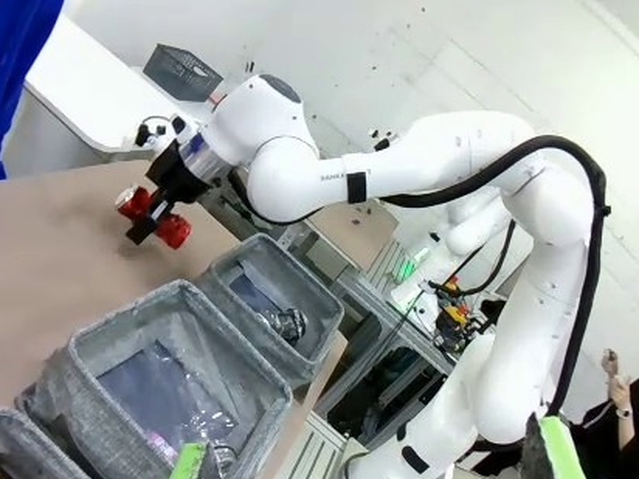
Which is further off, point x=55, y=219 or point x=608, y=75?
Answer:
point x=608, y=75
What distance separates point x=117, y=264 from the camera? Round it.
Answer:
~0.8 m
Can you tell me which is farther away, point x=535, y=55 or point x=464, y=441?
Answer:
point x=535, y=55
